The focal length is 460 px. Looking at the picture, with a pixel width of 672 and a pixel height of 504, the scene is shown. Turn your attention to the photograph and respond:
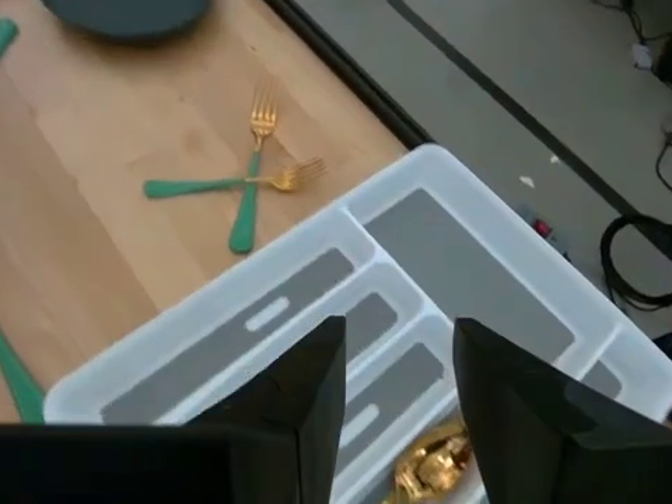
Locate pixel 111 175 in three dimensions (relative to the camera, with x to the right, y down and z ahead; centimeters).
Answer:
(-21.2, -7.2, 44.2)

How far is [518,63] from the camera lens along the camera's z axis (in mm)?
1898

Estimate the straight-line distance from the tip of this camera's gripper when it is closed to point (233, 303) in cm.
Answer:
28.7

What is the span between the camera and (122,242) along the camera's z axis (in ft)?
1.353

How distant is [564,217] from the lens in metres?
1.538

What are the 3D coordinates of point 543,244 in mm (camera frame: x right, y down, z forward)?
(189, -7, 404)

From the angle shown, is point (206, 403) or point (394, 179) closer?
point (206, 403)

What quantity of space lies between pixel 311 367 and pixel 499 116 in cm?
185.6

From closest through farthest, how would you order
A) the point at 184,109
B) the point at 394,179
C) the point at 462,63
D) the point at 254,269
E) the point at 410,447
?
the point at 410,447
the point at 254,269
the point at 394,179
the point at 184,109
the point at 462,63

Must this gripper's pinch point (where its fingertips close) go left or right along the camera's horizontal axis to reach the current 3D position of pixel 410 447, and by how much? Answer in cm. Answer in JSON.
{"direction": "right", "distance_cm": 3.7}

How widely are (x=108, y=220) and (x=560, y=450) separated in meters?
0.434

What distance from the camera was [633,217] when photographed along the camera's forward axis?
50.85 inches

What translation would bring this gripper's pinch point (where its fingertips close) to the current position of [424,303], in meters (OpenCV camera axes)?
(0.056, 0.022, 0.259)

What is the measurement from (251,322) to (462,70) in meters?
1.759

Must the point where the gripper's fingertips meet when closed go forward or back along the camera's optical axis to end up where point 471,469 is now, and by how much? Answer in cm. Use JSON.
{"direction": "forward", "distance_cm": 21.5}

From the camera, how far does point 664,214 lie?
159.0cm

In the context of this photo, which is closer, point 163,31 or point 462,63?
point 163,31

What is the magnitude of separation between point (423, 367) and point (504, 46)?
1.955 m

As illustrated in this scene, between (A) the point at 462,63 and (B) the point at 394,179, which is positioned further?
(A) the point at 462,63

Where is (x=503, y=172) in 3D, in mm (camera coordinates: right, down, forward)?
(602, -284, 1607)

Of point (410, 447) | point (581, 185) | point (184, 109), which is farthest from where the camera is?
point (581, 185)

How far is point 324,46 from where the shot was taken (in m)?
0.537

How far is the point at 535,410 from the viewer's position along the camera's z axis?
66 mm

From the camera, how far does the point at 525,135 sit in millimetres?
1704

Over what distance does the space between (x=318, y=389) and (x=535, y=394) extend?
33 millimetres

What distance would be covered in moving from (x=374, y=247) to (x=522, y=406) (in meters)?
0.317

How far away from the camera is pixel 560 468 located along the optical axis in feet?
0.196
